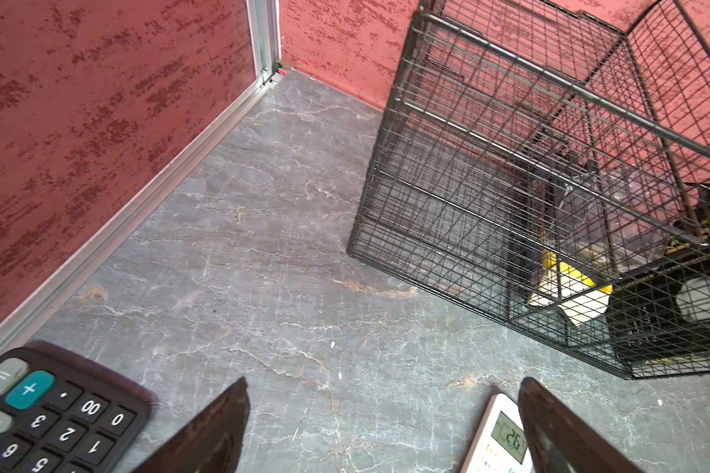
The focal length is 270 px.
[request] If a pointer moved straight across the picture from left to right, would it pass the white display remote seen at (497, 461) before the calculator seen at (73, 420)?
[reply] no
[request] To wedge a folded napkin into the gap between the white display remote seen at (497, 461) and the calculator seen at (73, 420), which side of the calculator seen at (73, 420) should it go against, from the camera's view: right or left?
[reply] right
